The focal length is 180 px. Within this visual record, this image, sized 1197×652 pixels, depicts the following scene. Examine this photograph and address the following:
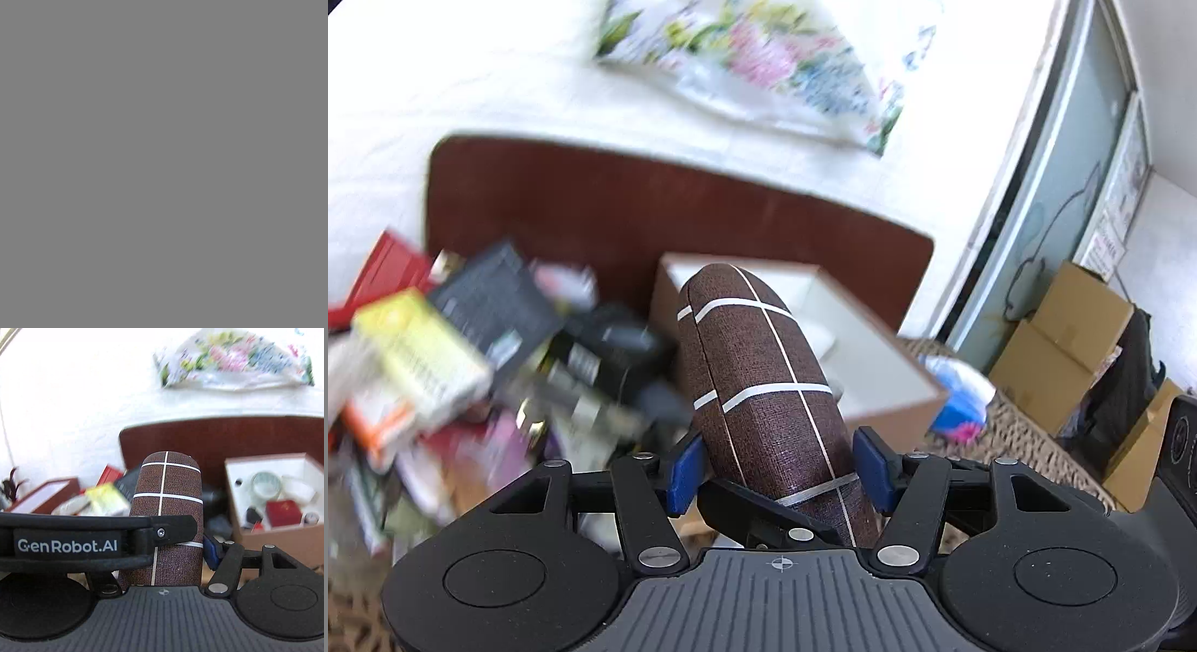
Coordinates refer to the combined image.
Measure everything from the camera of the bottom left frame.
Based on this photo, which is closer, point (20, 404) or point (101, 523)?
point (101, 523)

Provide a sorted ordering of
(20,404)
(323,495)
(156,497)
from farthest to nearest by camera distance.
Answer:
(20,404) > (323,495) > (156,497)

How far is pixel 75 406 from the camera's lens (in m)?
0.557

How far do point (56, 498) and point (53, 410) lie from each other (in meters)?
0.339

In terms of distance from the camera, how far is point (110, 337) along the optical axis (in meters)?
0.429

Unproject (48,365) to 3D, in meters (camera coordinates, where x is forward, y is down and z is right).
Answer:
(0.496, -0.475, -0.438)

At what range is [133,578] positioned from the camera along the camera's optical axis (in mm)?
103

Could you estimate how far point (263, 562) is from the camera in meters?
0.071

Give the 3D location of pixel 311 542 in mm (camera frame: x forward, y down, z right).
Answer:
(225, 87, 246)

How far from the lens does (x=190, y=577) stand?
0.106 metres

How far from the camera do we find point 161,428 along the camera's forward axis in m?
0.524

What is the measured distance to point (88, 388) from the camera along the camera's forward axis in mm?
520

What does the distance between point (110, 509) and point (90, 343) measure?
1.811 ft

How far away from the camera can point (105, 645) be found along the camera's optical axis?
3.3 cm

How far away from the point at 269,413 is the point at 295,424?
3.39 inches

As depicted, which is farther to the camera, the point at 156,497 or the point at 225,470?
the point at 225,470

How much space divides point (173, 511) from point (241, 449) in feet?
1.458
